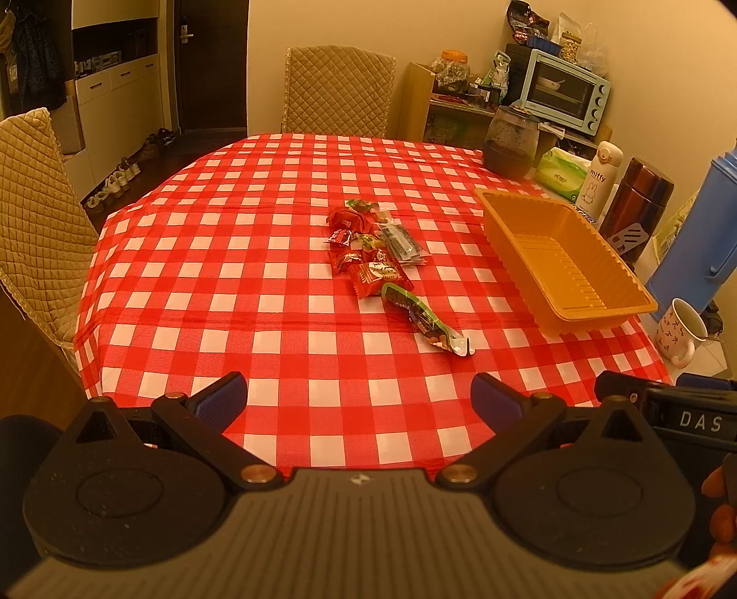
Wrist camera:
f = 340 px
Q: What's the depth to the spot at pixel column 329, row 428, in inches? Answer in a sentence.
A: Along the camera's viewing axis, the spot at pixel column 329, row 428 is 10.8 inches out.
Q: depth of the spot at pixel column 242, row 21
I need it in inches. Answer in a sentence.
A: The spot at pixel column 242, row 21 lies at roughly 84.1 inches from the camera.
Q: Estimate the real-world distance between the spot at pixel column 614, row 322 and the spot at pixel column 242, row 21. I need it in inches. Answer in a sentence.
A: The estimated distance from the spot at pixel column 242, row 21 to the spot at pixel column 614, row 322 is 127.0 inches.
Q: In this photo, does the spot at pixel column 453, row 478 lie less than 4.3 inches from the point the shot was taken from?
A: yes
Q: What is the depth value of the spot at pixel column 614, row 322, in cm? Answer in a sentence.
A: The camera is separated from the spot at pixel column 614, row 322 by 36.9 centimeters.
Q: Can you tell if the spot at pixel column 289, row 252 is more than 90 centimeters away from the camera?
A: no
